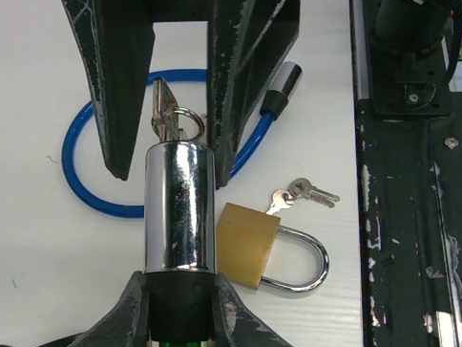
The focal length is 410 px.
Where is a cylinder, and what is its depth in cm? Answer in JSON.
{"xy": [180, 178], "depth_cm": 12.0}
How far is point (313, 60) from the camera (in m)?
0.441
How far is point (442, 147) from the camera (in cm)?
37.2
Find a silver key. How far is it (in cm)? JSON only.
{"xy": [302, 188], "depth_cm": 37.9}
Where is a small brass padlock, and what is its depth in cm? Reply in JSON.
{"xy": [248, 228], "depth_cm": 35.3}
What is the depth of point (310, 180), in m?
0.383
